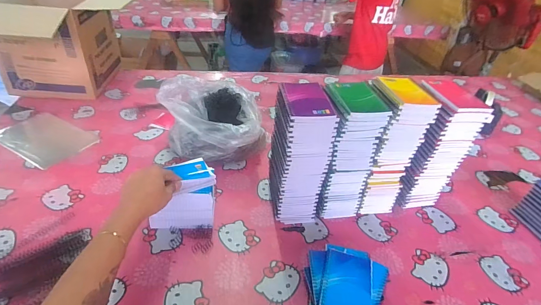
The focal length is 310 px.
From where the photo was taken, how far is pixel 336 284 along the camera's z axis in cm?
53.5

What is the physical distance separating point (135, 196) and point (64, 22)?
0.735 m

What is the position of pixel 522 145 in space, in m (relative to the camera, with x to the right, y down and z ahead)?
(0.907, -0.026, 1.124)

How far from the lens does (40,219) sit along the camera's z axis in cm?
65.4

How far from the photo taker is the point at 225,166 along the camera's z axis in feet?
2.757

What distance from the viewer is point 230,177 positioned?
0.819 m

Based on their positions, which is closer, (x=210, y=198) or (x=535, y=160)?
(x=210, y=198)

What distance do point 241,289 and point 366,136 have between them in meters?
0.378

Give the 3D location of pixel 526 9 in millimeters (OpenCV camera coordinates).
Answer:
(1425, -794, 1737)

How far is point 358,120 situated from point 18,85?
111.5 centimetres

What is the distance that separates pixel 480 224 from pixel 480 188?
0.151m

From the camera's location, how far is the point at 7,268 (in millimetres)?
555

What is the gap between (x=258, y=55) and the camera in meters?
2.100

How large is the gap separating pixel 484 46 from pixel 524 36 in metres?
0.243

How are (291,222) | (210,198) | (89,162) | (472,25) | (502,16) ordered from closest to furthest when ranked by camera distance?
1. (210,198)
2. (291,222)
3. (89,162)
4. (502,16)
5. (472,25)

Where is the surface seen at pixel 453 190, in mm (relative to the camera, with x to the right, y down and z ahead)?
(501, 105, 851)

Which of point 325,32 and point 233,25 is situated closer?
point 233,25

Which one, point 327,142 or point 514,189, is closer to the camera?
point 327,142

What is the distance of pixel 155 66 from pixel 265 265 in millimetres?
2360

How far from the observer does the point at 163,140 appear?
0.922m

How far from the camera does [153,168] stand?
52.8cm

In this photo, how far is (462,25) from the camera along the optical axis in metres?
2.256

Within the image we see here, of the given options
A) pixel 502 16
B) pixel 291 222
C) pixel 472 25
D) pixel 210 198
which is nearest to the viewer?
pixel 210 198
